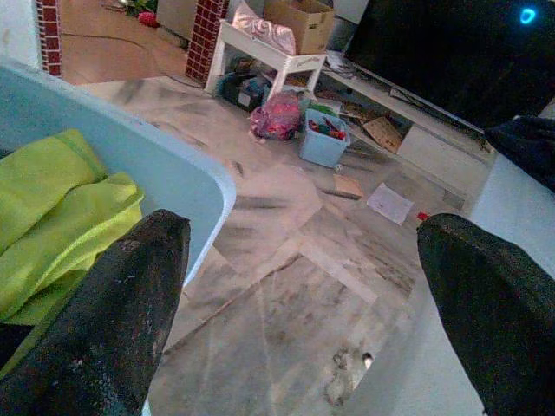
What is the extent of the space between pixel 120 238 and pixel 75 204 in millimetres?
248

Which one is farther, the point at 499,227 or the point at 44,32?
the point at 44,32

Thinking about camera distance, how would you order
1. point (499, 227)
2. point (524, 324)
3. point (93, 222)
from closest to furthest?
1. point (524, 324)
2. point (499, 227)
3. point (93, 222)

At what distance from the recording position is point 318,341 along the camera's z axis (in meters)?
1.02

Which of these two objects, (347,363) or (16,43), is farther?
(16,43)

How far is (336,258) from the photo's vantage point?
4.286 feet

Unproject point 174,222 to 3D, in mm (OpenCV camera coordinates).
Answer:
(-27, 4, 91)

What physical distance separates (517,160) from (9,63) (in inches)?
22.73

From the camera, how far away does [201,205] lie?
14.84 inches

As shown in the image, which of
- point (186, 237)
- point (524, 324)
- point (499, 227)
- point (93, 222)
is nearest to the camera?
point (524, 324)

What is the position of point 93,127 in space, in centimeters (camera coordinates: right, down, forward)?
(-20.3, -8.5, 38.2)

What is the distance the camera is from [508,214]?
0.27 metres

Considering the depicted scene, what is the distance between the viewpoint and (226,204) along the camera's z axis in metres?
0.37

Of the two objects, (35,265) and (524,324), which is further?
(35,265)

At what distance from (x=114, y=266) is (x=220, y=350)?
0.92 metres

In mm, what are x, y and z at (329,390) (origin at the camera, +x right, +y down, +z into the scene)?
(135, 488, 915)

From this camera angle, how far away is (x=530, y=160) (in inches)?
14.80

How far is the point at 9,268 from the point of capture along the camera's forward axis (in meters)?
0.25

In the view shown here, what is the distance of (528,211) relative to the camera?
11.35 inches

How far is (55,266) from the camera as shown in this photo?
26.0cm

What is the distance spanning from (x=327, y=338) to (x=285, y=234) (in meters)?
0.42

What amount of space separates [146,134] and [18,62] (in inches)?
7.22

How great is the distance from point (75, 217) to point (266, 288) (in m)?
0.86
